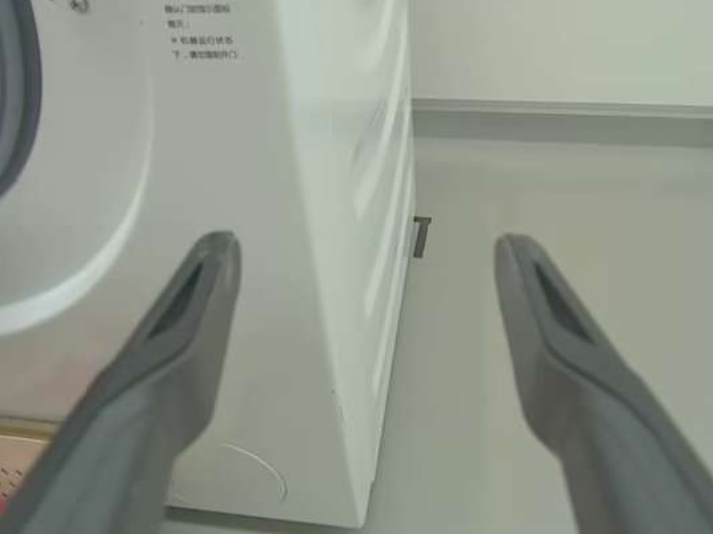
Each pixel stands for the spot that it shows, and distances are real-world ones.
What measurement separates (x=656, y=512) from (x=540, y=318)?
28 millimetres

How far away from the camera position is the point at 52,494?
6.2 centimetres

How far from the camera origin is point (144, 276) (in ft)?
1.134

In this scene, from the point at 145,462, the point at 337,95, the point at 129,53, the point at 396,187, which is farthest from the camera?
the point at 396,187

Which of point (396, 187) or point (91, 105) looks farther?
point (396, 187)

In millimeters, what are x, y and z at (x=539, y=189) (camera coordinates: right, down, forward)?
(238, -102, 865)

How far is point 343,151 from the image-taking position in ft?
1.171

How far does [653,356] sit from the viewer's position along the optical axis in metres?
0.642

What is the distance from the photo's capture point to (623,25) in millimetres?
787

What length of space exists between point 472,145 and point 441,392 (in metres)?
0.447

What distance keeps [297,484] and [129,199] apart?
0.244 meters

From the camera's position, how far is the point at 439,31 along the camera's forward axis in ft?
2.746

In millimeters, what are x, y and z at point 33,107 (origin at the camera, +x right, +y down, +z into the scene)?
(-156, -77, 304)

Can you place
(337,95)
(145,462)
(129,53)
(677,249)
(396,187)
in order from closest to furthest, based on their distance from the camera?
(145,462) < (129,53) < (337,95) < (396,187) < (677,249)

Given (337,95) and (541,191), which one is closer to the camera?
(337,95)

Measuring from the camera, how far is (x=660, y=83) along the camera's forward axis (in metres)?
0.833

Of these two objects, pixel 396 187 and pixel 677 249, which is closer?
pixel 396 187

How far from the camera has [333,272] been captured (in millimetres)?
353

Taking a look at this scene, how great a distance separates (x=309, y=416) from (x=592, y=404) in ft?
1.147

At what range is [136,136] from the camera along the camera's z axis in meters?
0.298

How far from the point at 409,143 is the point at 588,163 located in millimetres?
321

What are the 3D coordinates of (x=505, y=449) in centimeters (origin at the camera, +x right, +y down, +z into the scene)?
(12.4, 15.3, 57.8)

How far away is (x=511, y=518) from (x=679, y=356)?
24.2cm
